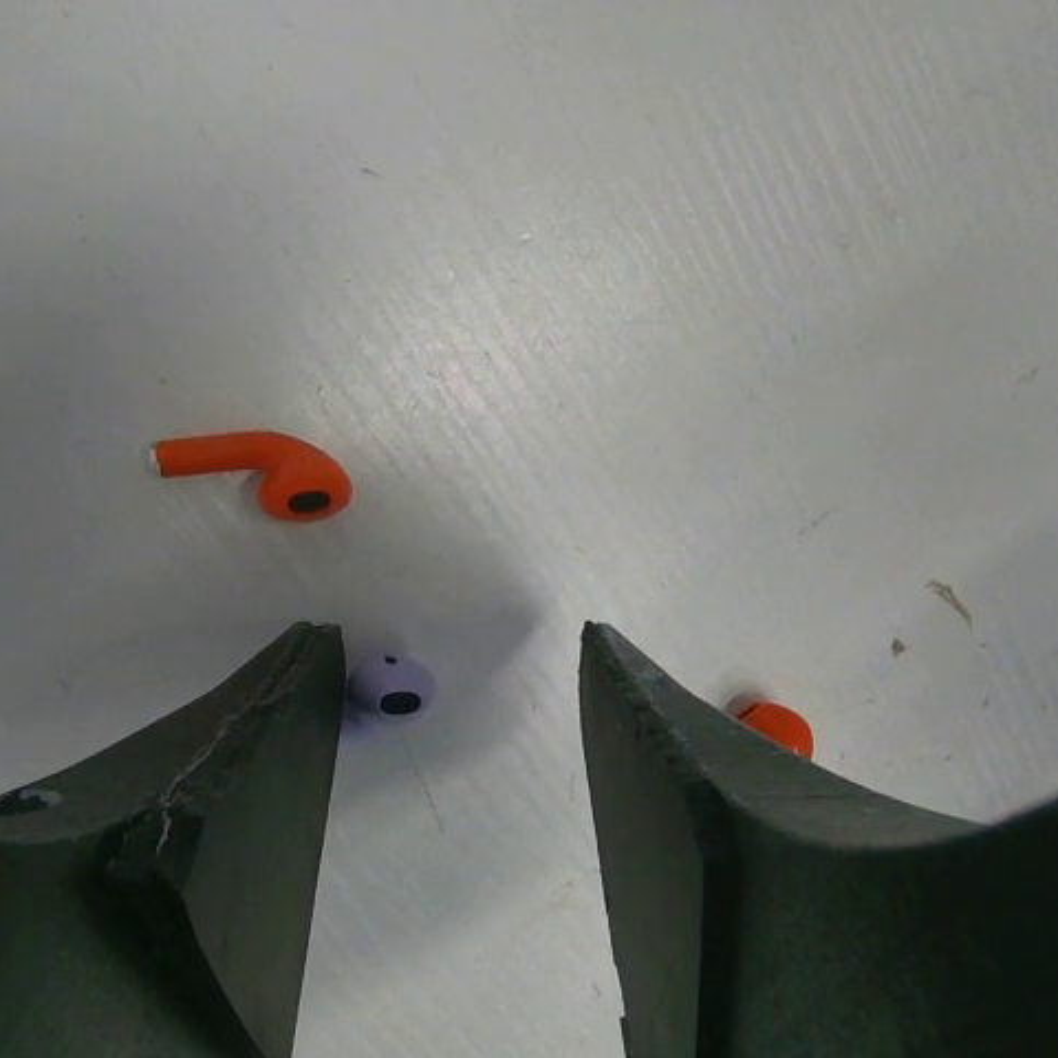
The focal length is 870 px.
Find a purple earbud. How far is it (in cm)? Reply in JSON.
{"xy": [391, 688], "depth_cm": 15.3}
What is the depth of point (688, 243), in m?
0.160
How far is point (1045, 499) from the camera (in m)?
0.190
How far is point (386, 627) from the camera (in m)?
0.157
